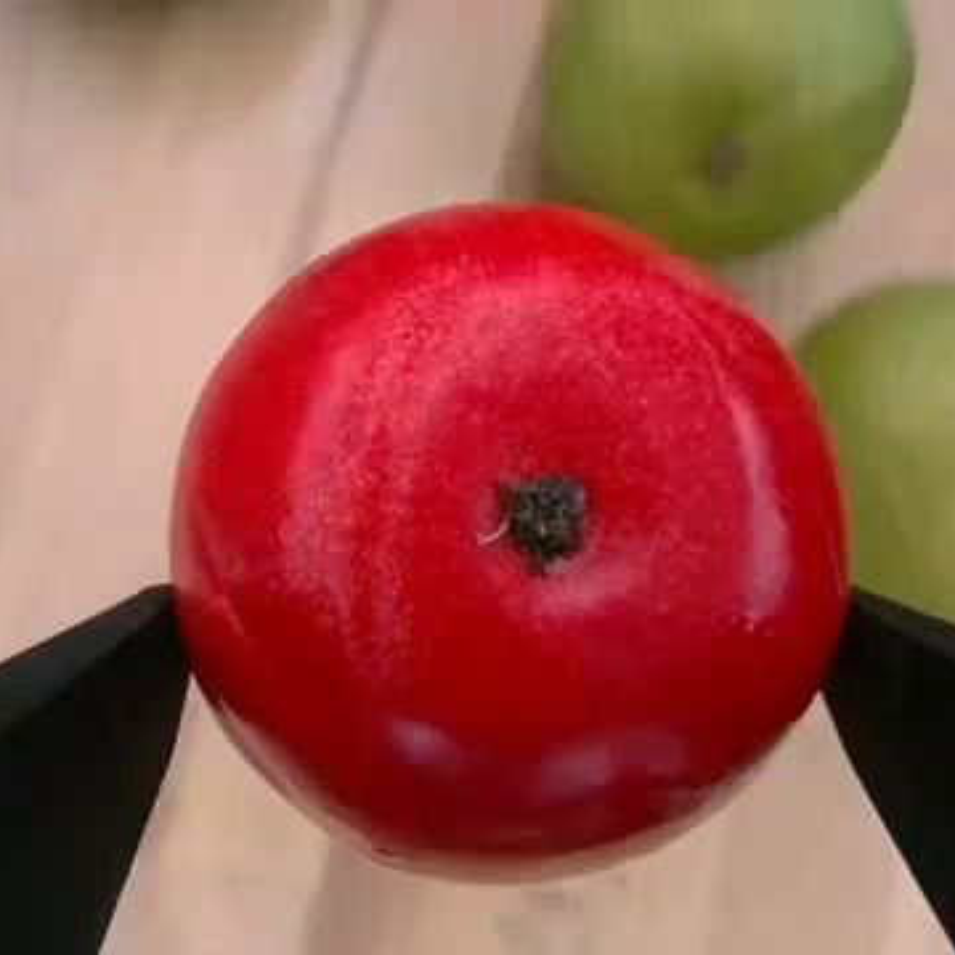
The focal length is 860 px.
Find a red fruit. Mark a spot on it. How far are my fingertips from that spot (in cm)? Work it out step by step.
Where the fingertips would meet: pixel (500, 636), depth ≈ 11.0 cm
Red fruit: pixel (510, 515), depth ≈ 8.5 cm
Ahead = object depth − fingertip depth = 8.5 − 11.0 = -2.5 cm
Right of the fingertips ≈ -0.1 cm
Down from the fingertips ≈ -1.6 cm
Distance = √(ahead² + right² + down²) = √((-2.5)² + (-0.1)² + (-1.6)²) = 3.0 cm
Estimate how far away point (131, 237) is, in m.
0.222
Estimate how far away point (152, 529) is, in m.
0.209
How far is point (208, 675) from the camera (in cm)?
9.4
